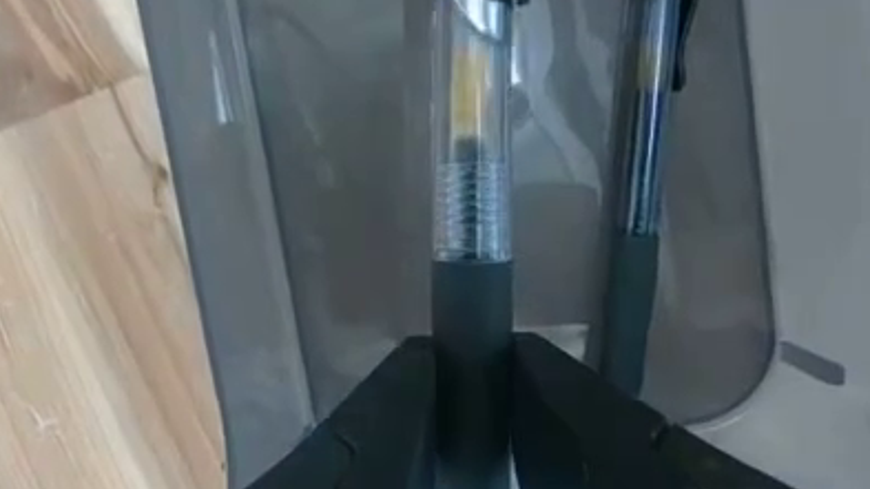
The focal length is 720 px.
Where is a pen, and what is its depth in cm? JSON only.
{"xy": [465, 122], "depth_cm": 9.7}
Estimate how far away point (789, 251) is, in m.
0.181
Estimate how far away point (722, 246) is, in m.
0.180
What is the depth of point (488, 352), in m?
0.100
